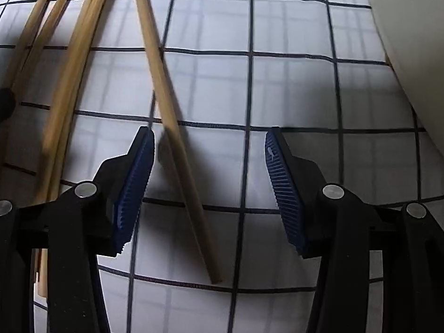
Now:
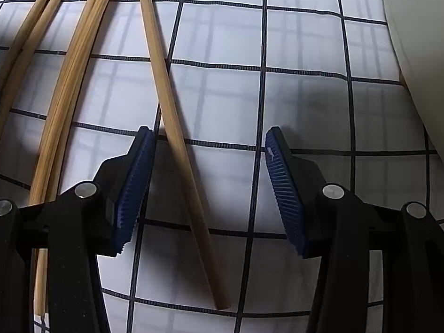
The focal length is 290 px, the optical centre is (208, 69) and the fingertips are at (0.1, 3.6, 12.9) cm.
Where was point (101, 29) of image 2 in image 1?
[99, 24]
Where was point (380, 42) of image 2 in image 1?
[365, 25]
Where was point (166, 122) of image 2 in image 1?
[161, 106]
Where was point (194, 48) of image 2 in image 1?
[185, 37]
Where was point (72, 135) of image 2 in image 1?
[74, 123]
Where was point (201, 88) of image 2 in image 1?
[193, 73]
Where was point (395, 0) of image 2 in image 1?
out of view
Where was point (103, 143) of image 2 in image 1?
[103, 128]
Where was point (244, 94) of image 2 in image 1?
[233, 77]
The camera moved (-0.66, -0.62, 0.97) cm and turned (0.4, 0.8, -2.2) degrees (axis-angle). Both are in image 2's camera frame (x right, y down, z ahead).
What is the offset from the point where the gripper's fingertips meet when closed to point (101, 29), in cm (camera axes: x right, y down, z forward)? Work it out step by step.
Same point in image 1: (99, 24)
Lens distortion: small
With the camera's turn undone = (99, 24) rotated by (-0.4, -0.8, 2.2) degrees = (96, 22)
Disparity in y = 22 - 29 = -7 px, too small to triangulate
Depth ≈ 15.6 cm
Right of the camera ≈ -6.1 cm
Down from the camera ≈ -2.3 cm
From the fingertips = (right, down, depth) - fingertips = (-6.1, -2.3, 15.6) - (0.1, 3.6, 12.9) = (-6.2, -5.9, 2.7) cm
Would the fingertips close on that exact spot? no
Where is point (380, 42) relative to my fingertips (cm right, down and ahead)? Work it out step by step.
Same point in image 1: (365, 25)
Lens distortion: too large to triangulate
Depth ≈ 14.5 cm
Right of the camera ≈ 9.9 cm
Down from the camera ≈ -1.5 cm
From the fingertips = (right, down, depth) - fingertips = (9.9, -1.5, 14.5) - (0.1, 3.6, 12.9) = (9.8, -5.1, 1.6) cm
Would the fingertips close on that exact spot? no
